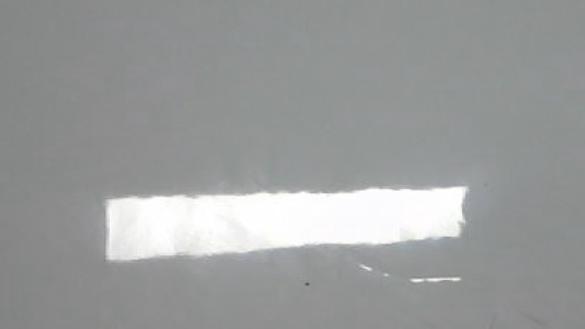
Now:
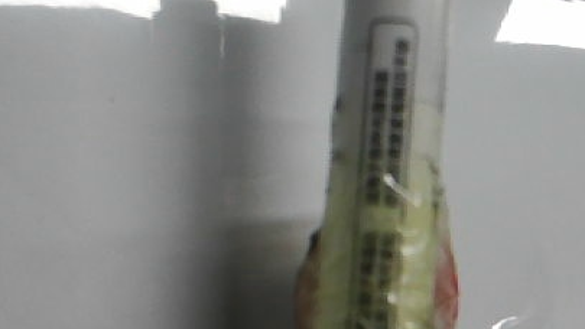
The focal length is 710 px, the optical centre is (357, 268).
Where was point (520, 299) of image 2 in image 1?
out of view
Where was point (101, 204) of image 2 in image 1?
[567, 274]
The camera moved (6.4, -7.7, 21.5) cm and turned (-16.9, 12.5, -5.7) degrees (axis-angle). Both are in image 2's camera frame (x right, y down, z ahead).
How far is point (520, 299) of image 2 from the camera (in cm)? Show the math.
Match in image 1: out of view, so can't triangulate
Depth ≈ 15.2 cm
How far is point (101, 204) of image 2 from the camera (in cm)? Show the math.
Match in image 1: (567, 274)
Lens distortion: small
With the camera's turn undone = (567, 274) rotated by (16.9, -12.5, 5.7) degrees = (419, 76)
Parallax in x = 419 - 101 = 318 px
Pixels from centre = 419 - 357 = 62 px
Depth = (focal length · move right - pixels from centre · move ahead) / parallax = (710 · 6.4 - 62 · 21.5) / 318 = (4544 - 1333) / 318 = 3211 / 318 = 10.1 cm
